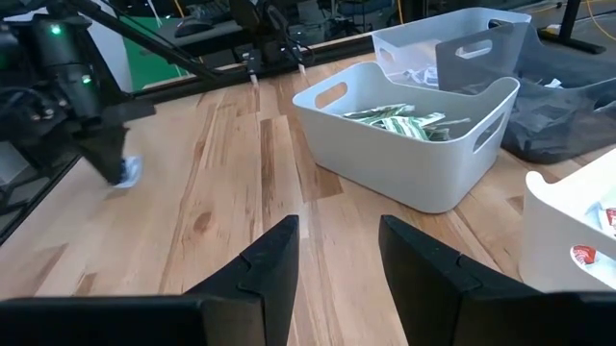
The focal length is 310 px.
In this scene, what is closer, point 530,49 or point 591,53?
point 530,49

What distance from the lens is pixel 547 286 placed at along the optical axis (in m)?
0.192

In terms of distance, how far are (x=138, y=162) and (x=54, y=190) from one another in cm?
13.0

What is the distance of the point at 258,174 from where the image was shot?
15.53 inches

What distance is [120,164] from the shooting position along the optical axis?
0.425 metres

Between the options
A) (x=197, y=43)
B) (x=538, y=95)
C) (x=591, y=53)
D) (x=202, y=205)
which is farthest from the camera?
(x=591, y=53)

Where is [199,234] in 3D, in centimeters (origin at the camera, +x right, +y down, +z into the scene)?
(-11.7, 6.3, 32.1)

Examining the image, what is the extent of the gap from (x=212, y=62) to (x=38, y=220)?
77.1 cm

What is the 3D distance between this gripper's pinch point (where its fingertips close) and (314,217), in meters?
0.203

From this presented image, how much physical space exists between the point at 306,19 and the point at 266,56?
295.5 centimetres

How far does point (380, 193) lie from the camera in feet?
1.042

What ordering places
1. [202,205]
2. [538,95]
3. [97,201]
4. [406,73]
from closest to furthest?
1. [538,95]
2. [202,205]
3. [97,201]
4. [406,73]

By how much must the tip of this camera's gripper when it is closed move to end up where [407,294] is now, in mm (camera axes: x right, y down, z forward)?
(14, 13, -28)

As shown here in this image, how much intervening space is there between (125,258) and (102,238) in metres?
0.057

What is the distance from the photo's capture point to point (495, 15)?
1.641 ft

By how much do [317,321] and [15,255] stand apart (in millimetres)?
364

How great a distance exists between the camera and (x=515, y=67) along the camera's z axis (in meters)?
0.450

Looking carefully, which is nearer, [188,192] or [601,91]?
[601,91]

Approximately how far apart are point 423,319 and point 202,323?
0.057 meters

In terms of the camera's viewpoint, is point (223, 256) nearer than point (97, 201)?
Yes

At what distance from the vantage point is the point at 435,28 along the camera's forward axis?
1.818ft

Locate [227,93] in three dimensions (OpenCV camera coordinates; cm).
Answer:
(-18.7, -17.5, 68.0)

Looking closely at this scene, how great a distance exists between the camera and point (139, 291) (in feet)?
0.900

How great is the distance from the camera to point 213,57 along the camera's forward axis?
1.036 meters

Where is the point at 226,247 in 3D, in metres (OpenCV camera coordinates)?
(-0.083, 0.071, 0.299)

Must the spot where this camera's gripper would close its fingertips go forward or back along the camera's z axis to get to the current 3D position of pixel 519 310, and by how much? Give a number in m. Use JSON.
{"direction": "back", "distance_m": 0.065}

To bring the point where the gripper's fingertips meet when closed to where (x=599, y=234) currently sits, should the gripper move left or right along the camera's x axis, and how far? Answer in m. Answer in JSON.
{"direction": "right", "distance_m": 0.126}
